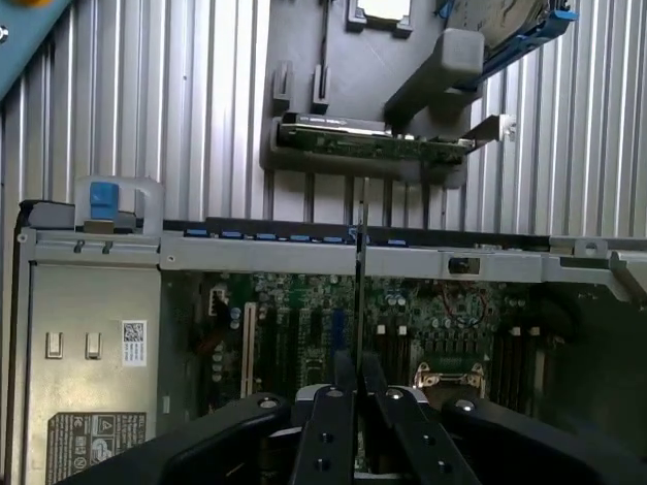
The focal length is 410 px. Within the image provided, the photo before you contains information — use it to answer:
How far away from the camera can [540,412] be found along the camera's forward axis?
15.97 inches

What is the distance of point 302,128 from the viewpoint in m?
0.317

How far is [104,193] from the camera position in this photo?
21.8 centimetres

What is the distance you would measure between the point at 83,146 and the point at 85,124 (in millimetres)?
20

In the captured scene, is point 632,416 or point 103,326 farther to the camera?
point 632,416

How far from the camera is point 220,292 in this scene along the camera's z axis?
0.357m

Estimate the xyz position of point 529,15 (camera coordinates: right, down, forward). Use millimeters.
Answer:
(139, -152, 272)

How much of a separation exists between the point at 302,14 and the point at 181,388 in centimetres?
34.5

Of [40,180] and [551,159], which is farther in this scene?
[551,159]

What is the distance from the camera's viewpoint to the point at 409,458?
77 millimetres

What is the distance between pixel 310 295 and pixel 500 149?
251 mm

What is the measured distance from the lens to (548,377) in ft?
1.302

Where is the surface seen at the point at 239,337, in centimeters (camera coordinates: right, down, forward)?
(-7.7, 8.8, 37.2)

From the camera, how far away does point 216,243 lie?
22.0 cm

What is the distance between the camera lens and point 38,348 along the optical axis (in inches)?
8.28

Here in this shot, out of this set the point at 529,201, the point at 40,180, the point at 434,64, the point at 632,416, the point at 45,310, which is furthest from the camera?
the point at 529,201

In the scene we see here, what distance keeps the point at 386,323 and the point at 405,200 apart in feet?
0.405
